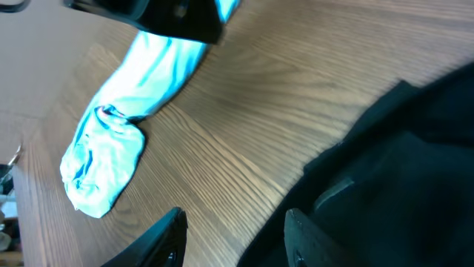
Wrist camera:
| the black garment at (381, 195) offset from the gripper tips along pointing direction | 3.3 inches |
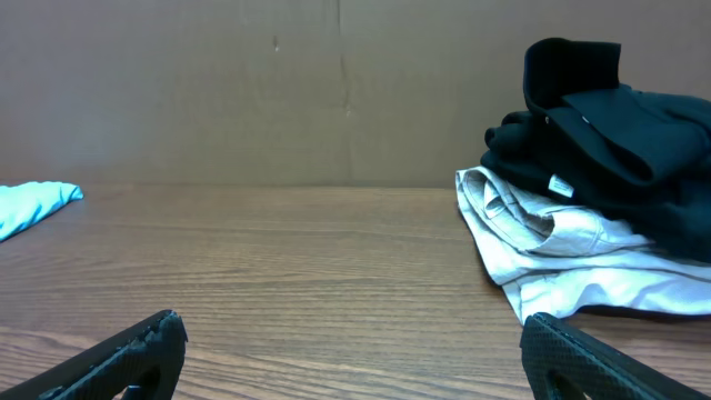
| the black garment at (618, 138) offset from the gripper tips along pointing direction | 9.0 inches |
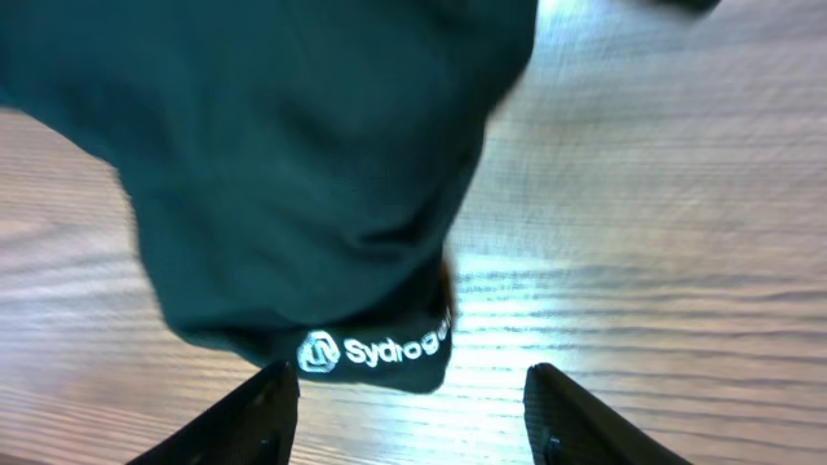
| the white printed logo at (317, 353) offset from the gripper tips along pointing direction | 2.5 inches |
